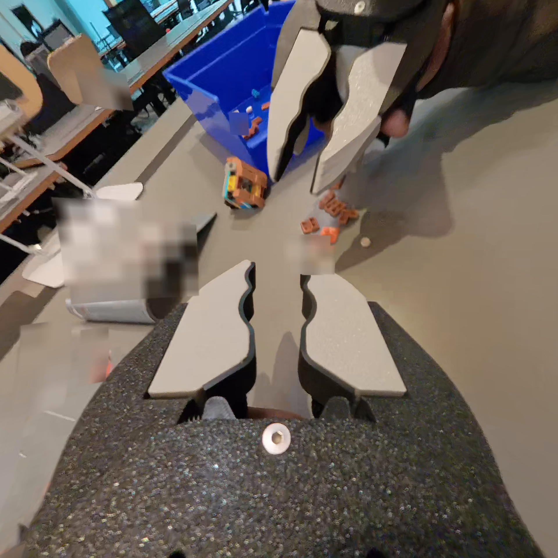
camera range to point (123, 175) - 50.4 cm
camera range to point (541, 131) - 20.7 cm
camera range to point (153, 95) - 175.5 cm
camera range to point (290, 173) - 30.3 cm
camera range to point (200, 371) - 6.8 cm
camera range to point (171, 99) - 206.1 cm
